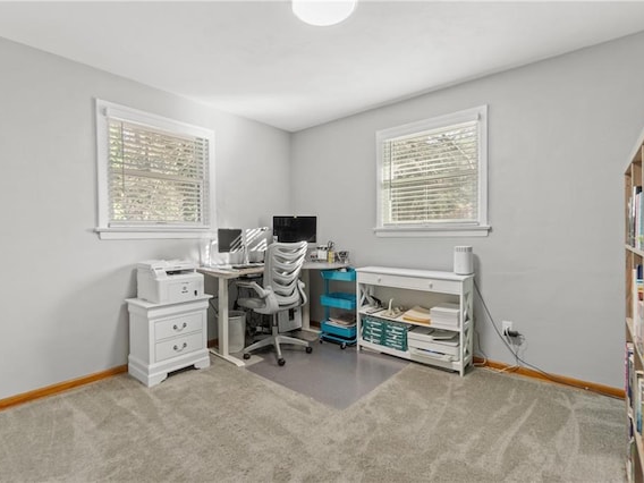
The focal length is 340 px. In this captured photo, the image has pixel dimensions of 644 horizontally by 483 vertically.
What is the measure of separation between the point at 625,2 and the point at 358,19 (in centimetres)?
156

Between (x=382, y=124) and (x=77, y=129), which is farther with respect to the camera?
(x=382, y=124)

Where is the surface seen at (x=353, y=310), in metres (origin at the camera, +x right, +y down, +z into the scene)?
(0.34, 0.77, 3.82)

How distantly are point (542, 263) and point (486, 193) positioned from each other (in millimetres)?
722

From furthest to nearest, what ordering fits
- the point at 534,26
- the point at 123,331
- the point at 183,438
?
the point at 123,331, the point at 534,26, the point at 183,438

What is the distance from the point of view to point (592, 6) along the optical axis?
2100 mm

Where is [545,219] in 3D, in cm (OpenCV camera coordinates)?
(177, -17, 275)

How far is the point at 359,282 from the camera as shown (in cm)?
347

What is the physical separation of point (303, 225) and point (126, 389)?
7.64 ft

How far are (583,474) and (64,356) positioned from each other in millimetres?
3401

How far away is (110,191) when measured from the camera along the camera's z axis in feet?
9.32

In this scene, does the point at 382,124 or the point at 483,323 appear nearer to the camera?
the point at 483,323

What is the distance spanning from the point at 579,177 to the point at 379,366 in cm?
217

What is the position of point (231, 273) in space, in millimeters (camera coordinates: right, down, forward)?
(-826, 295, 3059)

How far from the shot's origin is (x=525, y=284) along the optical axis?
2.85 metres

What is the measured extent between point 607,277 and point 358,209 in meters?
2.24

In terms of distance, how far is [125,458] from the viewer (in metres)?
1.76

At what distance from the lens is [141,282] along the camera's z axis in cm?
290

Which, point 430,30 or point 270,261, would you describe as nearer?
point 430,30

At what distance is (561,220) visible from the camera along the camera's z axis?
8.79ft

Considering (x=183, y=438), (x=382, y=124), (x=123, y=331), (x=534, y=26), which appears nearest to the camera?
(x=183, y=438)

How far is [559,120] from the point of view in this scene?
267 cm

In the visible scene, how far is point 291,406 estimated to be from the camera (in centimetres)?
231
